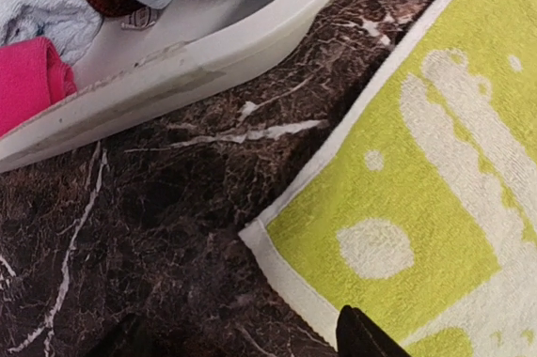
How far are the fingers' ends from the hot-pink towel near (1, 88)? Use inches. about 6.4 in
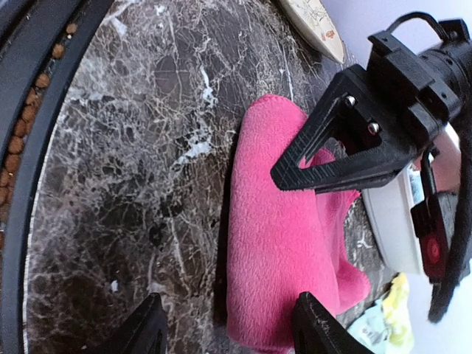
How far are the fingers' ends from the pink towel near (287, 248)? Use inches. about 1.6 in
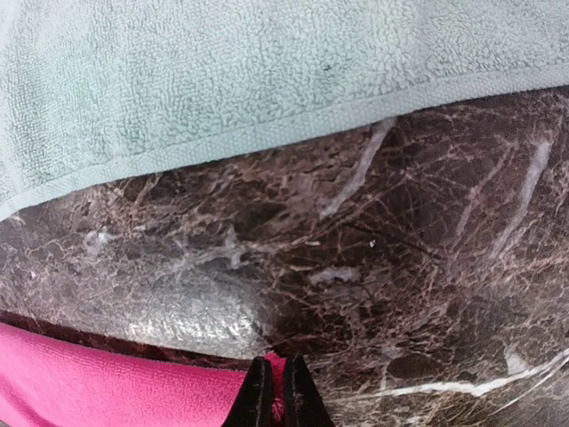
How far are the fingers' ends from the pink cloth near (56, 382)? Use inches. about 4.9 in
